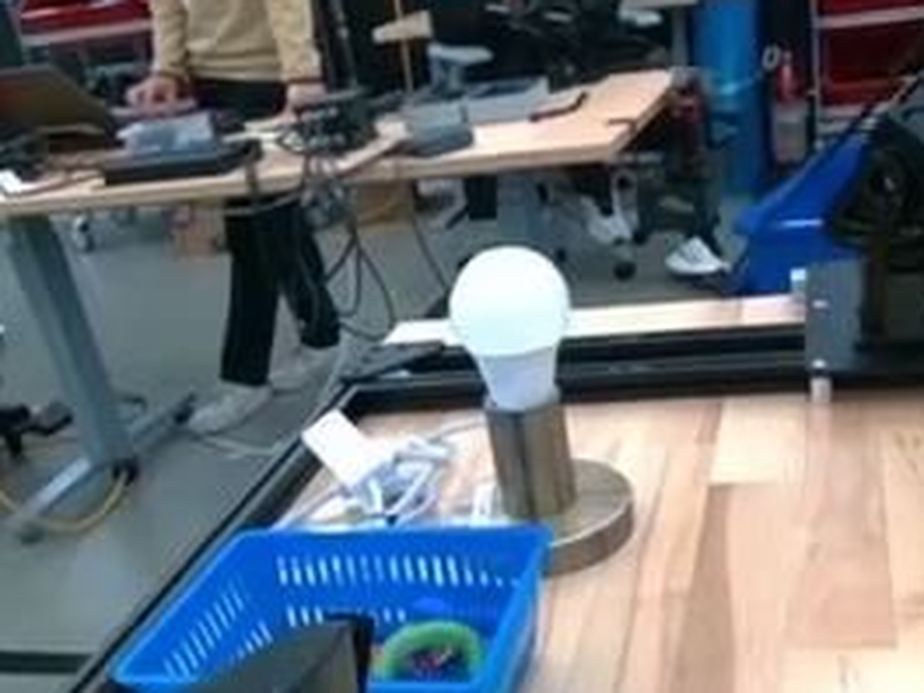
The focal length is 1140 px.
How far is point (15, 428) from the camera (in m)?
2.986
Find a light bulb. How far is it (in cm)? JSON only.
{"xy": [509, 295], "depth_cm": 53.3}
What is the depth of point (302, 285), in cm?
312.0
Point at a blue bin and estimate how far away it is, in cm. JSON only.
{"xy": [285, 579], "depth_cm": 52.6}
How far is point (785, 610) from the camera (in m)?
0.508
